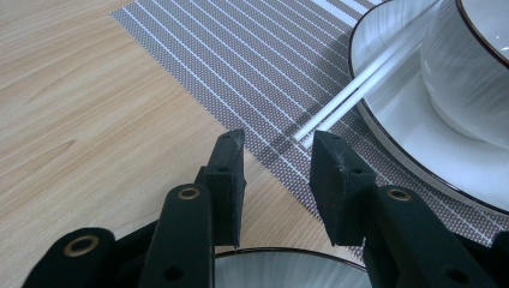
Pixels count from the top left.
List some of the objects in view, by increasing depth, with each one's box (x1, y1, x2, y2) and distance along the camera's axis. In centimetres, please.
white plate: [215, 248, 372, 288]; 10.3 cm
white bowl: [421, 0, 509, 150]; 12.1 cm
white plate: [351, 0, 509, 215]; 17.4 cm
white chopstick: [294, 1, 437, 149]; 19.2 cm
gray striped placemat: [112, 0, 509, 245]; 19.8 cm

